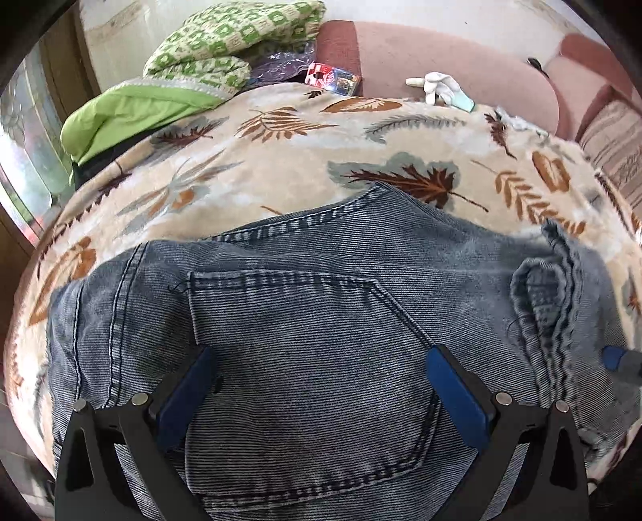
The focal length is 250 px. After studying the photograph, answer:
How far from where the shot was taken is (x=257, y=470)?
0.240 ft

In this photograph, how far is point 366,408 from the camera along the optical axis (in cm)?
9.4

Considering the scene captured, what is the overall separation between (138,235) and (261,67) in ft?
1.648

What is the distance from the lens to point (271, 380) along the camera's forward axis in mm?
97

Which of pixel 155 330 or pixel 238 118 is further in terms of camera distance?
pixel 238 118

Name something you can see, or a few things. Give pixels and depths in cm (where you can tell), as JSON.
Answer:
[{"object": "small red box", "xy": [333, 76], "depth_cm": 40.6}, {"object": "green patterned quilt", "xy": [225, 48]}, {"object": "striped cushion", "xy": [618, 136]}, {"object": "white glove", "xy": [437, 86], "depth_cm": 37.9}, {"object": "leaf-print blanket", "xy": [281, 160], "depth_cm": 24.6}]

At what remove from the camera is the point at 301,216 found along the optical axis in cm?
16.1

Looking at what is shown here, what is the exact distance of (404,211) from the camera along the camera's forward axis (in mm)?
147

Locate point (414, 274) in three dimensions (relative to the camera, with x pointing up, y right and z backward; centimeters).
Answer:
(0.1, 5.3, -13.1)

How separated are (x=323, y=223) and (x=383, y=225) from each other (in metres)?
0.038

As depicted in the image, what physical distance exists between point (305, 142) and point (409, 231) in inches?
7.74

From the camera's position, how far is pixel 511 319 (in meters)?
0.117

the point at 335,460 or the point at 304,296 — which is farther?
the point at 304,296

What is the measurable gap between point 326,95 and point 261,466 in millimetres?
553

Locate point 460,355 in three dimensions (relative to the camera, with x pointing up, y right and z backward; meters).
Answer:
(-0.041, 0.072, -0.106)

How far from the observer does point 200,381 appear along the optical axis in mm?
83

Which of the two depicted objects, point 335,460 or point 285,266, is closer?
point 335,460

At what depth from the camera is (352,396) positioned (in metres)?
0.097
